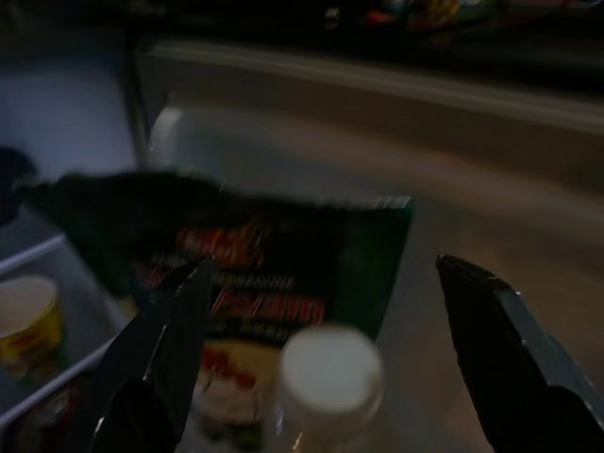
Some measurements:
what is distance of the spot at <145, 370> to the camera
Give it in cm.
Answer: The depth is 6.5 centimeters.
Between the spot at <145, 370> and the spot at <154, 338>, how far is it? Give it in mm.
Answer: Straight line: 7 millimeters.
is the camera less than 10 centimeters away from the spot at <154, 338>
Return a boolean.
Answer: true
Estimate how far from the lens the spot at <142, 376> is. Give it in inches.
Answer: The spot at <142, 376> sits about 2.5 inches away.
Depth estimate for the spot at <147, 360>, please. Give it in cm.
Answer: Around 6.6 centimeters.
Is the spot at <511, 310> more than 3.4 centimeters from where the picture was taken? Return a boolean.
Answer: true
